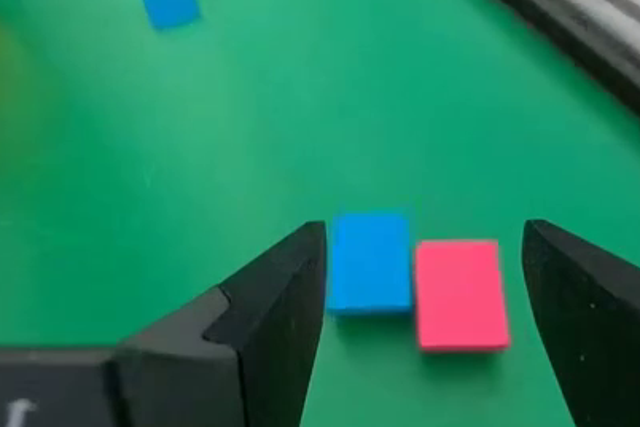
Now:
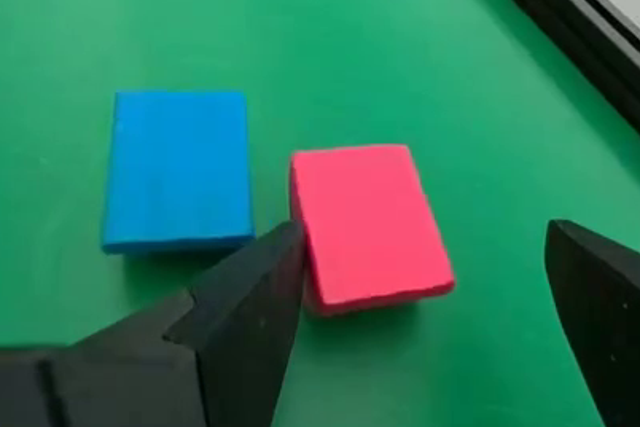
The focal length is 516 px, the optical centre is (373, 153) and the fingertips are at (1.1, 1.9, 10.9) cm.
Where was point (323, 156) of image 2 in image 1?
[436, 247]
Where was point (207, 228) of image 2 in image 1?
[383, 299]
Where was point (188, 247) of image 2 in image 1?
[374, 312]
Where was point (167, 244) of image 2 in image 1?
[362, 310]
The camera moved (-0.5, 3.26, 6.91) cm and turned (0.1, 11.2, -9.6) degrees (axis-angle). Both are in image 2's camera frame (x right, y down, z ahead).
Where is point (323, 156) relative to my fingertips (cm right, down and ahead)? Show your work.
In image 1: (436, 247)
Lens distortion: small
With the camera's turn undone = (436, 247) rotated by (-0.1, -11.2, 9.6) degrees = (319, 249)
Disparity in y = 249 - 156 = 93 px
Pixels from centre = 249 - 153 = 96 px
Depth = (focal length * move down - pixels from centre * move ahead) / disparity = (516 * 3.26 - 96 * 6.91) / 93 = (1682.16 - 663.36) / 93 = 1018.8 / 93 = 11.0 cm
Right of the camera = (x - centre x) * depth / focal length = (323 - 373) * 11.0 / 516 = -1.1 cm
Down from the camera = (y - centre y) * depth / focal length = (156 - 153) * 11.0 / 516 = 0.1 cm
Offset = (right, down, depth) - fingertips = (-1.1, 0.1, 11.0) - (1.1, 1.9, 10.9) = (-2.2, -1.8, 0.1) cm
Would the fingertips close on that exact spot? maybe
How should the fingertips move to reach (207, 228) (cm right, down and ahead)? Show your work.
In image 1: (383, 299)
Lens distortion: small
With the camera's turn undone = (383, 299) rotated by (-0.1, -11.2, 9.6) degrees = (256, 294)
Disparity in y = 294 - 228 = 66 px
Pixels from centre = 294 - 153 = 141 px
Depth = (focal length * move down - pixels from centre * move ahead) / disparity = (516 * 3.26 - 141 * 6.91) / 66 = (1682.16 - 974.31) / 66 = 707.85 / 66 = 10.7 cm
Right of the camera = (x - centre x) * depth / focal length = (207 - 373) * 10.7 / 516 = -3.4 cm
Down from the camera = (y - centre y) * depth / focal length = (228 - 153) * 10.7 / 516 = 1.6 cm
Offset = (right, down, depth) - fingertips = (-3.4, 1.6, 10.7) - (1.1, 1.9, 10.9) = (-4.5, -0.3, -0.2) cm
Would the fingertips close on that exact spot? maybe
